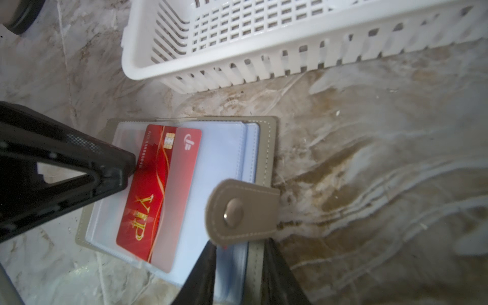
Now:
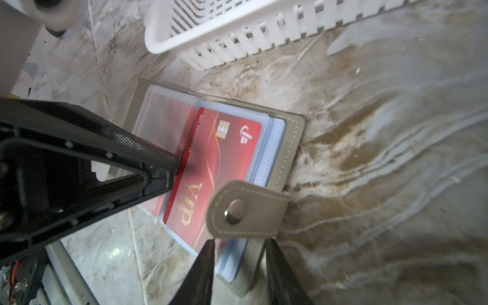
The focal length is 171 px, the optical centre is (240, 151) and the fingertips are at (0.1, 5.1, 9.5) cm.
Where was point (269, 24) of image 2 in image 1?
[255, 60]
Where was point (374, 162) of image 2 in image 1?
[352, 204]
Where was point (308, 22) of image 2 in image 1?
[292, 61]
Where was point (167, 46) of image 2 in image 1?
[146, 74]
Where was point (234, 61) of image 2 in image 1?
[218, 89]
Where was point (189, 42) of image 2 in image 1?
[171, 73]
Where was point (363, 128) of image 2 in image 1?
[343, 170]
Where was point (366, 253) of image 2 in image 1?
[347, 297]
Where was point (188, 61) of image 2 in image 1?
[170, 85]
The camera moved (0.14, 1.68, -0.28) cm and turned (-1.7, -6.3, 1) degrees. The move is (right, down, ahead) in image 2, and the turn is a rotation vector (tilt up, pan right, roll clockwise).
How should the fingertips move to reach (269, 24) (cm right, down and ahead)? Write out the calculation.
In image 1: (255, 60)
Lens distortion: small
With the camera's turn undone = (255, 60) rotated by (1.7, 6.3, -1) degrees = (273, 51)
Shift in y = 51 - 24 = 27 px
Pixels from centre = 51 - 151 = -100 px
Depth = (focal length * move down - pixels from centre * move ahead) / shift = (171 * 1.68 - (-100) * (-0.28)) / 27 = (287.28 - 28) / 27 = 259.28 / 27 = 9.6 cm
Right of the camera: about 1.6 cm
Down from the camera: about -6.7 cm
From the fingertips = (right, down, depth) - fingertips = (1.6, -6.7, 9.6) - (0.1, 5.1, 9.5) = (1.5, -11.8, 0.1) cm
Between the fingers? no
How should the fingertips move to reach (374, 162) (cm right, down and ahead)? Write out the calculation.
In image 1: (352, 204)
Lens distortion: small
With the camera's turn undone = (352, 204) rotated by (1.7, 6.3, -1) degrees = (381, 200)
Shift in y = 200 - 162 = 38 px
Pixels from centre = 200 - 151 = 49 px
Depth = (focal length * move down - pixels from centre * move ahead) / shift = (171 * 1.68 - 49 * (-0.28)) / 38 = (287.28 - (-13.72)) / 38 = 301 / 38 = 7.9 cm
Right of the camera = (x - centre x) * depth / focal length = (374 - 240) * 7.9 / 171 = 6.2 cm
Down from the camera = (y - centre y) * depth / focal length = (162 - 151) * 7.9 / 171 = 0.5 cm
From the fingertips = (right, down, depth) - fingertips = (6.2, 0.5, 7.9) - (0.1, 5.1, 9.5) = (6.1, -4.6, -1.6) cm
Between the fingers? no
